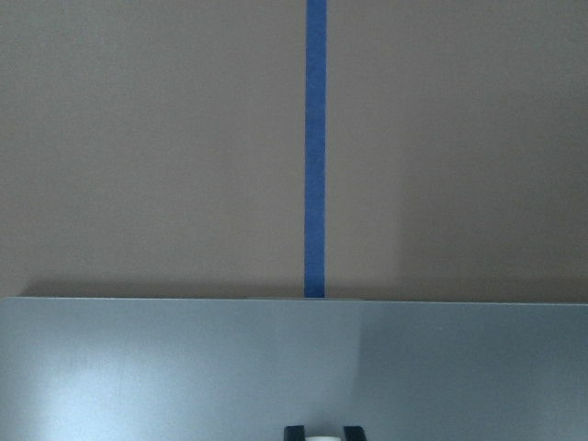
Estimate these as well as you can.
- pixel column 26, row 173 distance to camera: 8.8 in
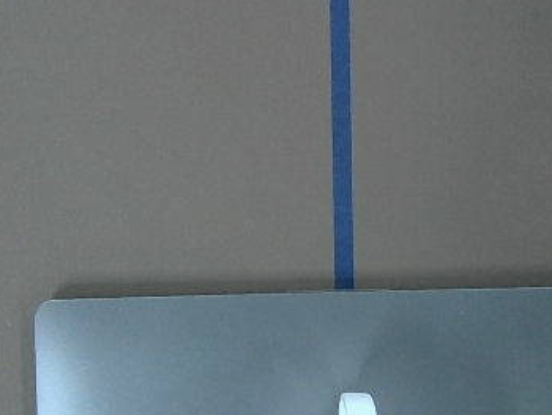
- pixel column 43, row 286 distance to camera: 15.0 in
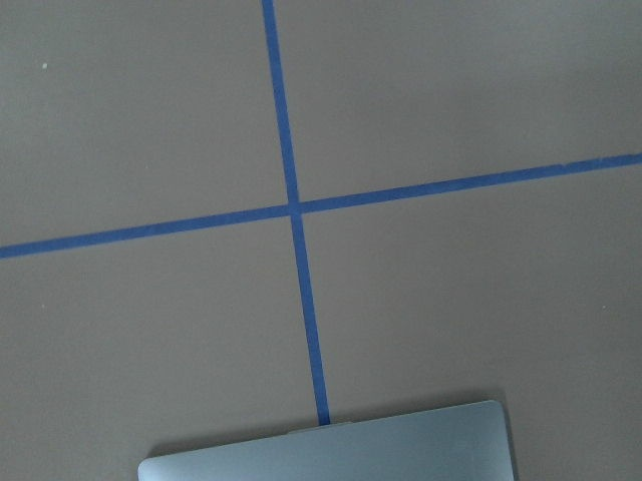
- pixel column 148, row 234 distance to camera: 15.6 in
